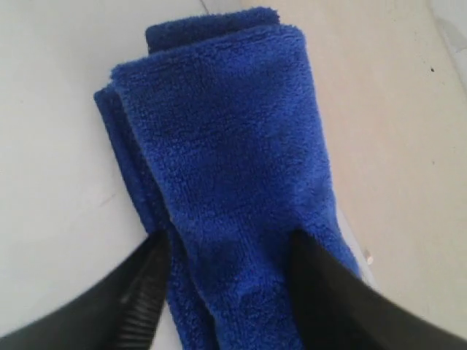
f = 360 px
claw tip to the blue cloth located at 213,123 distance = 47 mm
